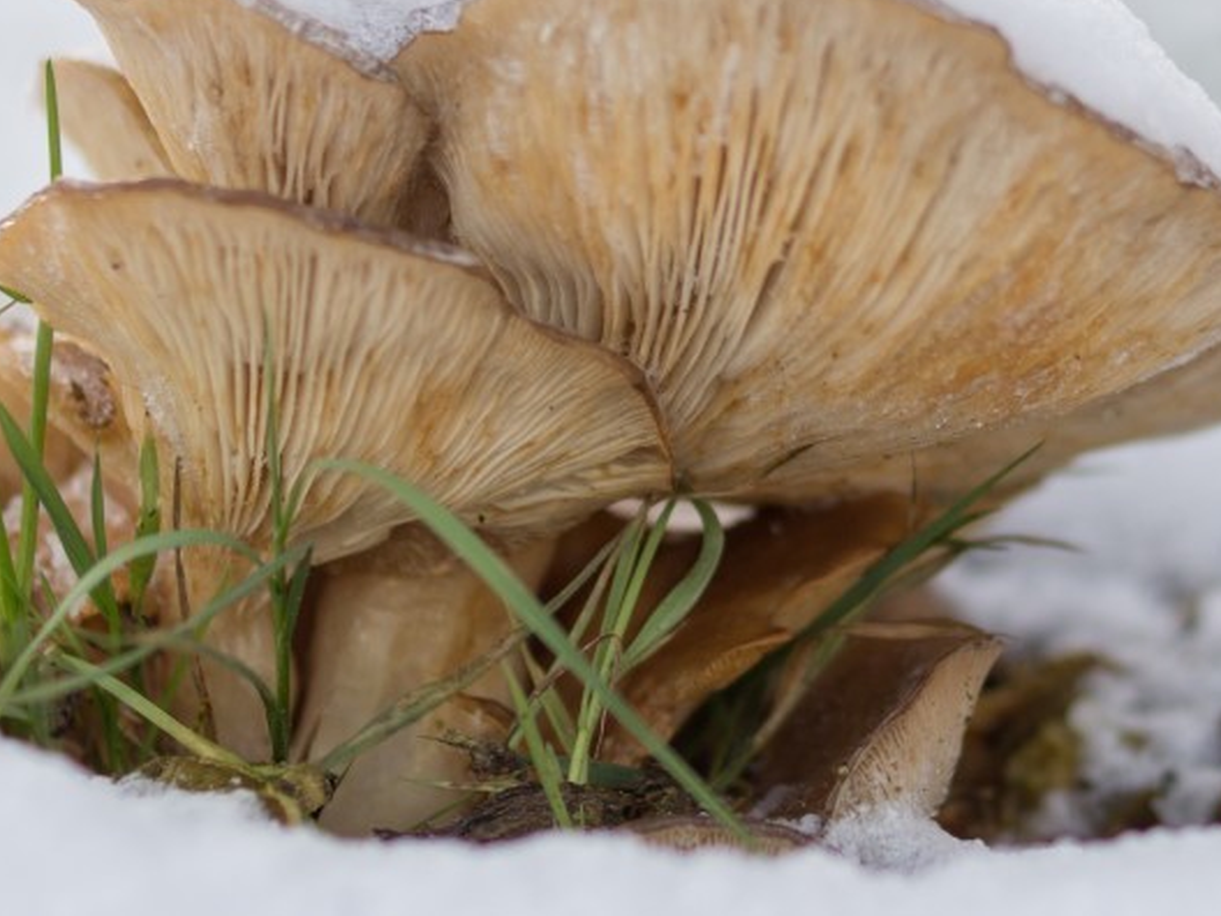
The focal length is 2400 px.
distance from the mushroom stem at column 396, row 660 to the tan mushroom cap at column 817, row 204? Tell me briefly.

Roughly 7.0 cm.

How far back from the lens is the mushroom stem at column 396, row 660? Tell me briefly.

Around 24.7 cm.

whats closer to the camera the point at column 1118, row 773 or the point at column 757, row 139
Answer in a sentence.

The point at column 757, row 139 is closer.

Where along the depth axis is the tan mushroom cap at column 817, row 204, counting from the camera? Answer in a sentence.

It's roughly 21.1 cm from the lens.

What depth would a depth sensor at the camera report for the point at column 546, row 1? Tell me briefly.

Roughly 20.1 cm.

